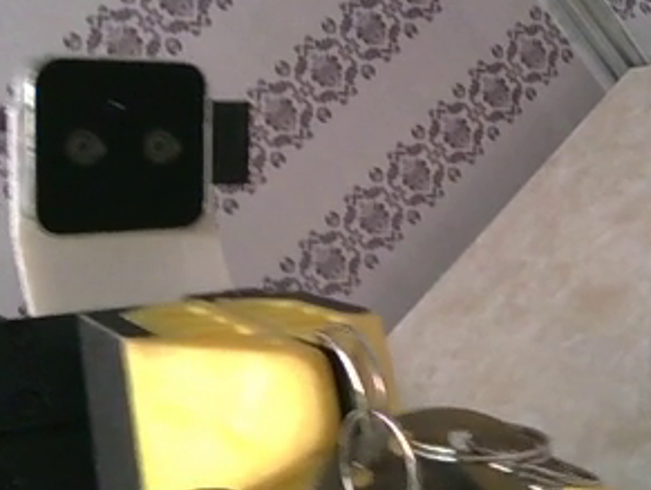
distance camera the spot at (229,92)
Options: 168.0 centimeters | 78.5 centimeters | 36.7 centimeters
78.5 centimeters
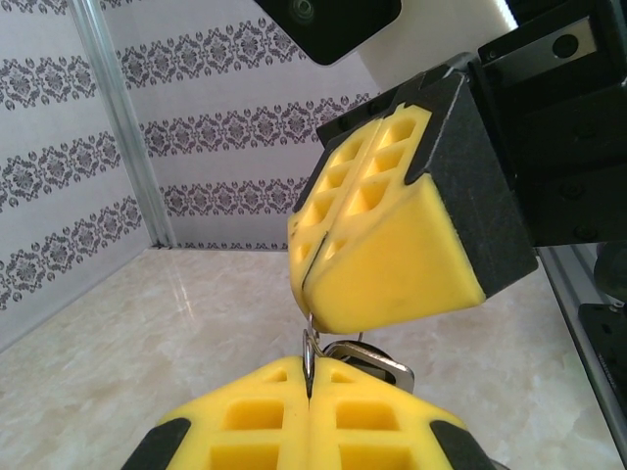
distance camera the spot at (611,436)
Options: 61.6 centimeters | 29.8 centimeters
29.8 centimeters
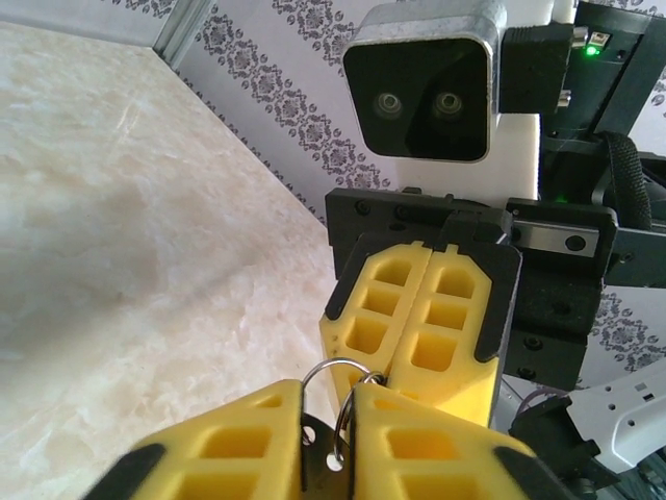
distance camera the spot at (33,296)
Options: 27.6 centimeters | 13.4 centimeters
27.6 centimeters
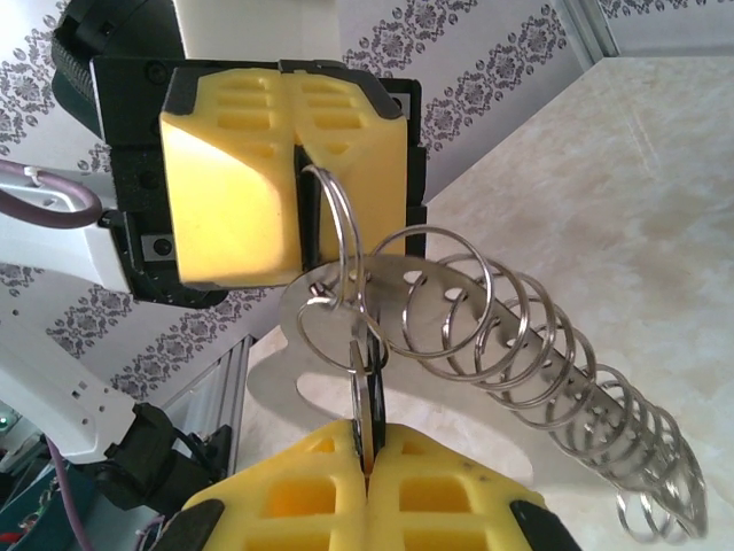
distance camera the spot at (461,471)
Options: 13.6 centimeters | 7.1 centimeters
7.1 centimeters
